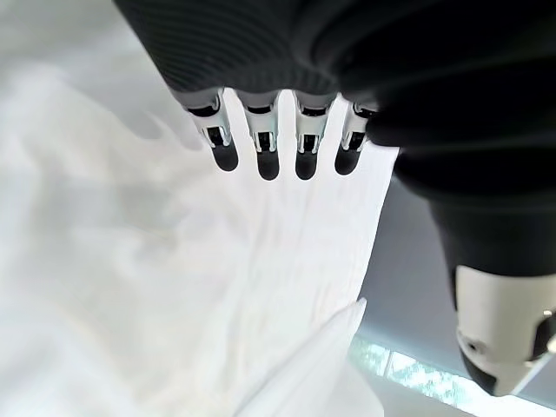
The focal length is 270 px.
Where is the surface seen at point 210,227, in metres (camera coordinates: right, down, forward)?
(-0.059, 0.002, 0.219)

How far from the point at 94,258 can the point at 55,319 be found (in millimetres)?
35

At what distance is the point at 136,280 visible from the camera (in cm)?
17.6

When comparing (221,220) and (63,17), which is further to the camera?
(221,220)

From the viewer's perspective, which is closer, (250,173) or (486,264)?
(486,264)

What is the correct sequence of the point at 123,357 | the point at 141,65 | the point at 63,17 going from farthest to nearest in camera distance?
the point at 123,357
the point at 141,65
the point at 63,17

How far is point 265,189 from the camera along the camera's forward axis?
274mm

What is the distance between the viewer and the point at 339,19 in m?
0.049

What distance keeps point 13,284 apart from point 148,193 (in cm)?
7.5

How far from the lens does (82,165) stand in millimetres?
135

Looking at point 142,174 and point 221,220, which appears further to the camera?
point 221,220

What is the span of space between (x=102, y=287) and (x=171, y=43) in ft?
0.480

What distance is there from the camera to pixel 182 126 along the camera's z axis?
0.174 metres

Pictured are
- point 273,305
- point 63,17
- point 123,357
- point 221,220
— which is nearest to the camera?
point 63,17

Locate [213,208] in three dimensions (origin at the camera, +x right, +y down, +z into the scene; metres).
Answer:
(-0.056, -0.013, 0.217)

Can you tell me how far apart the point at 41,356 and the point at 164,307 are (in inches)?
2.82

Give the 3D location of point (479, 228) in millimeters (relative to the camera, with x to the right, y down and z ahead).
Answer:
(45, 1, 63)

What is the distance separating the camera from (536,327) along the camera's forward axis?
0.250ft

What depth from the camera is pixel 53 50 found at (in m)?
0.113

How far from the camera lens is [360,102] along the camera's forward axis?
64 millimetres

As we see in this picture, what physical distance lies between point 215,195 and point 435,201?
176 mm

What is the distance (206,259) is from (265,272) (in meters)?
0.108

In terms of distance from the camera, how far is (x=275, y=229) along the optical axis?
12.40 inches
